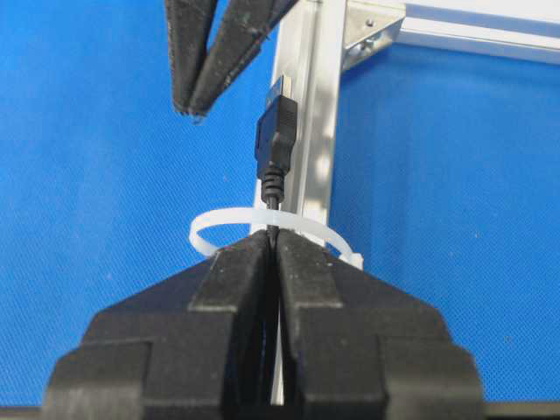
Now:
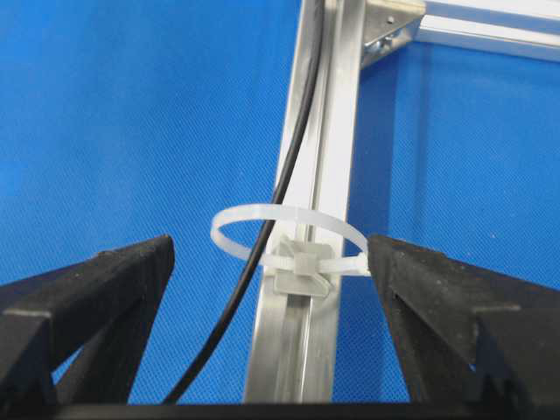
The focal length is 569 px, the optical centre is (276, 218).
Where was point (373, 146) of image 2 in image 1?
[355, 148]
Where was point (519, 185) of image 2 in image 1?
[501, 184]
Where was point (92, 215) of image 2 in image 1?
[75, 222]
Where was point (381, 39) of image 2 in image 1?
[361, 42]
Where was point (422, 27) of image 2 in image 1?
[403, 29]
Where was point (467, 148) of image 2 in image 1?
[449, 148]
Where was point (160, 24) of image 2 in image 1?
[142, 30]
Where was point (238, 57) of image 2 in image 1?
hidden
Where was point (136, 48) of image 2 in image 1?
[117, 54]
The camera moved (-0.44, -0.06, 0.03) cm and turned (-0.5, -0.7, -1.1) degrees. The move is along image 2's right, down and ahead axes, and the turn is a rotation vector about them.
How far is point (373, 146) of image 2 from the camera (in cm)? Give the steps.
In image 1: (355, 148)
Lens distortion: small
Corrected for the turn = (355, 148) rotated by (0.5, 0.7, 1.1) degrees = (364, 144)
Shift in x = 364 - 373 = -9 px, too small to triangulate
Depth by eye ≈ 26.6 cm
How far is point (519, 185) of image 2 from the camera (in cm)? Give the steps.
In image 1: (501, 184)
Lens distortion: small
Corrected for the turn = (501, 184) rotated by (0.5, 0.7, 1.1) degrees = (510, 183)
Shift in x = 510 - 519 = -9 px, too small to triangulate
Depth by eye ≈ 26.2 cm
